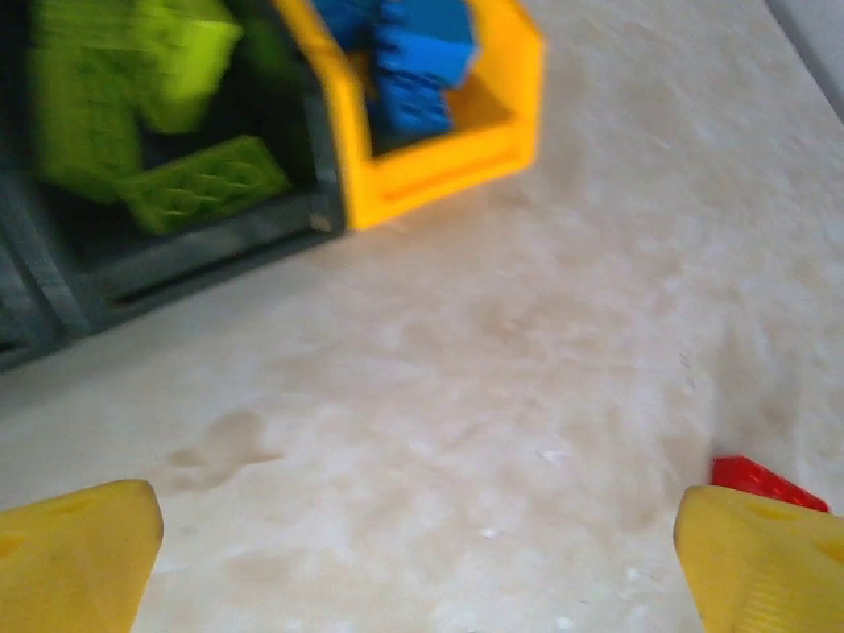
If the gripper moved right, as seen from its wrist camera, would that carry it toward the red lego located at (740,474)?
Yes.
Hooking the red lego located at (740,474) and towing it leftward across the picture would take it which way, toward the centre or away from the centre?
Toward the centre.
